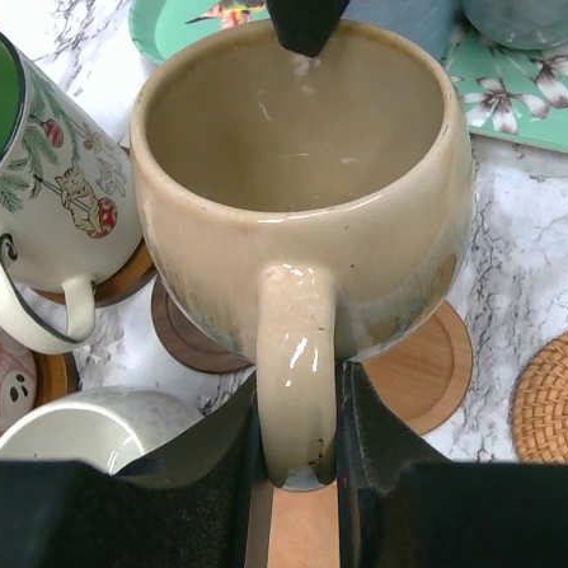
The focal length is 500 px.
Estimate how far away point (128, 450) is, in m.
0.270
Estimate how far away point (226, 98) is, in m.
0.159
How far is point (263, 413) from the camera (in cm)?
10.0
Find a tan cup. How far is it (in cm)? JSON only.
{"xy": [305, 200], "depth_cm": 18.8}
